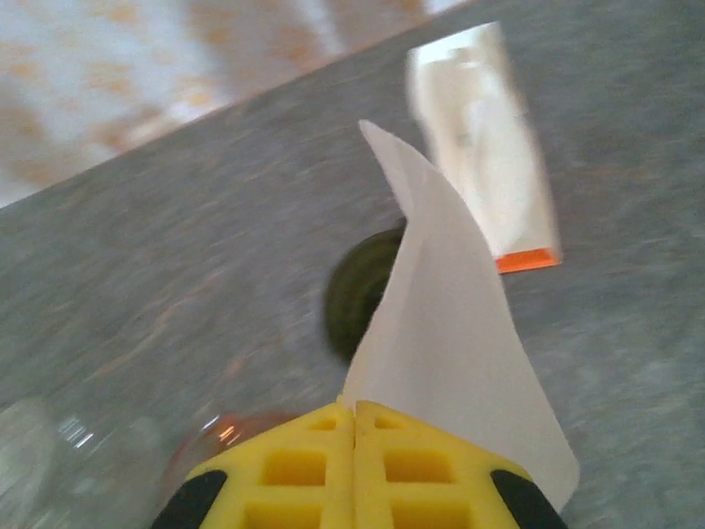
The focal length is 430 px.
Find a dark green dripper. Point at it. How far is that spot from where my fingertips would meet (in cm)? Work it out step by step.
Where the fingertips would meet: at (358, 422), depth ≈ 9.3 cm
Dark green dripper: at (355, 295), depth ≈ 30.3 cm
Ahead = object depth − fingertip depth = 30.3 − 9.3 = 21.0 cm
Right of the fingertips ≈ -0.2 cm
Down from the fingertips ≈ -1.1 cm
Distance = √(ahead² + right² + down²) = √(21.0² + (-0.2)² + (-1.1)²) = 21.0 cm
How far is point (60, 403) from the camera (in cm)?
45.9
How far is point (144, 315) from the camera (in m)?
0.466
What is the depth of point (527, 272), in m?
0.338
